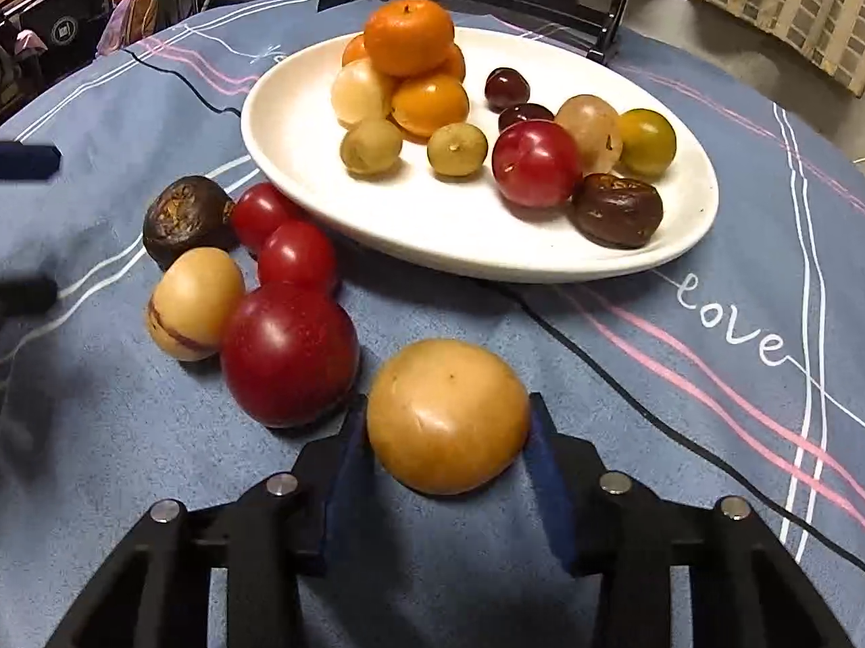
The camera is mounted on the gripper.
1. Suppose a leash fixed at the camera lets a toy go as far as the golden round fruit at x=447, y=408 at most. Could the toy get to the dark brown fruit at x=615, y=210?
No
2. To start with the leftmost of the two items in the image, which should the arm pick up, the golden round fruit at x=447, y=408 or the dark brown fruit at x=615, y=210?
The golden round fruit
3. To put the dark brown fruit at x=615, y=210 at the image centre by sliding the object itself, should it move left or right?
Left
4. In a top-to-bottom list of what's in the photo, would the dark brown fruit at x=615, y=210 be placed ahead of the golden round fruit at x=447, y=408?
Yes
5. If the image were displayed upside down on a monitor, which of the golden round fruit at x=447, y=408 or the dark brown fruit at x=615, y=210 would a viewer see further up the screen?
The golden round fruit
